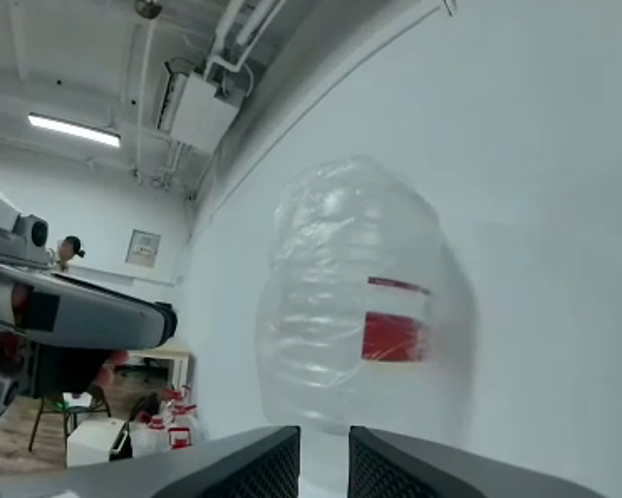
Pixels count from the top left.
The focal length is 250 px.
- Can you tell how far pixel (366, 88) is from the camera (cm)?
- around 85.9 centimeters
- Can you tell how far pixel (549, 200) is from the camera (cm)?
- around 30.1 centimeters
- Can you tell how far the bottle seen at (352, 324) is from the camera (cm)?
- around 27.6 centimeters
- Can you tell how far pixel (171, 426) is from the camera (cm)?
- around 95.3 centimeters
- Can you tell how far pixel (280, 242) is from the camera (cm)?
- around 36.8 centimeters
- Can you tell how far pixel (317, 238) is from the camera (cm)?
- around 33.0 centimeters
